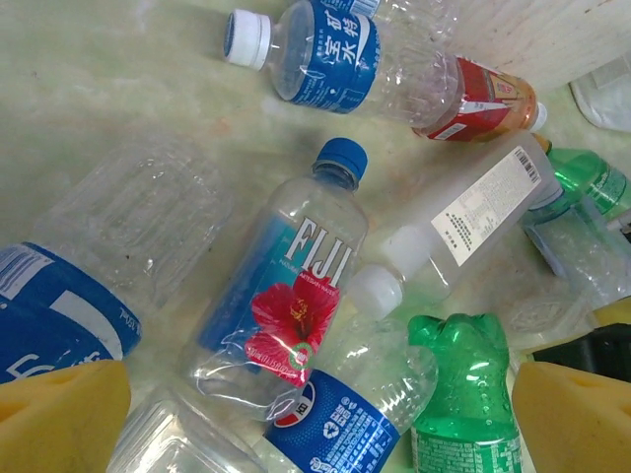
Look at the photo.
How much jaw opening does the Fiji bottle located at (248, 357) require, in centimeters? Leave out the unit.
5.2
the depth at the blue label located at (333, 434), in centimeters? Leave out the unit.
17.4
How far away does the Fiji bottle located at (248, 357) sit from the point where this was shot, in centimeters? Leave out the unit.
17.2
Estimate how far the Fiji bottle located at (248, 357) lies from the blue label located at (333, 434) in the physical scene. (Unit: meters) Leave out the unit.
0.052
